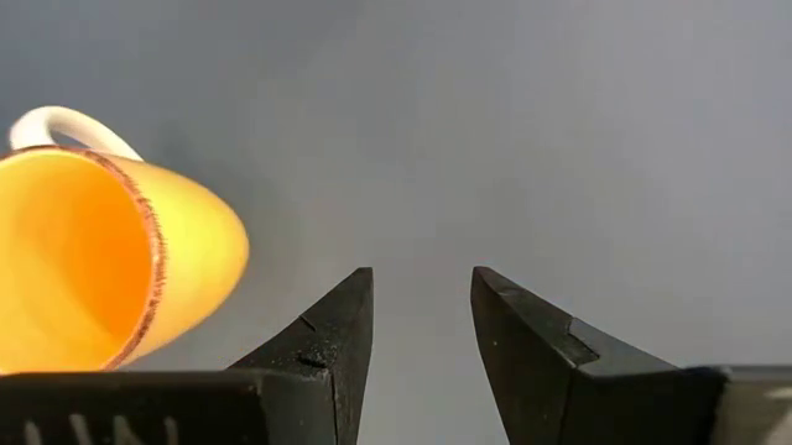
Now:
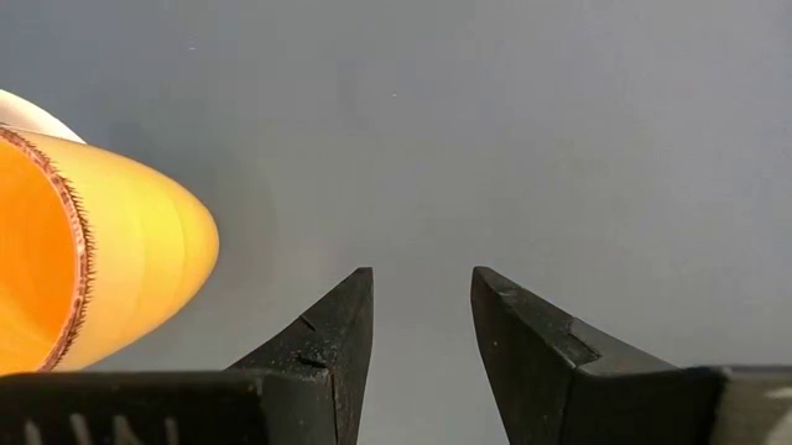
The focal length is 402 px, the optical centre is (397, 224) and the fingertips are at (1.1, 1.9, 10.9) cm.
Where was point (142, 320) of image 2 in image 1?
[190, 318]
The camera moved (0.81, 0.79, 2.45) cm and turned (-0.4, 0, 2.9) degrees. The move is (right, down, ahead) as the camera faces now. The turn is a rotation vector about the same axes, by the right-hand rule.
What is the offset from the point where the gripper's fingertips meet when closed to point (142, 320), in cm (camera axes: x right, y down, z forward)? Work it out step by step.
Same point in image 1: (190, 318)
Lens distortion: small
Corrected for the turn = (190, 318) rotated by (0.4, 0, -2.9) degrees = (195, 325)
Shift in x = 195 - 142 = 53 px
Pixels from centre = 195 - 397 = -202 px
Depth = (focal length * move right - pixels from centre * move ahead) / shift = (402 * 0.81 - (-202) * 2.45) / 53 = (325.62 - (-494.9)) / 53 = 820.52 / 53 = 15.5 cm
Right of the camera = (x - centre x) * depth / focal length = (142 - 397) * 15.5 / 402 = -9.8 cm
Down from the camera = (y - centre y) * depth / focal length = (320 - 224) * 15.5 / 402 = 3.7 cm
From the fingertips = (right, down, depth) - fingertips = (-9.8, 3.7, 15.5) - (1.1, 1.9, 10.9) = (-10.9, 1.8, 4.6) cm
Between the fingers? no
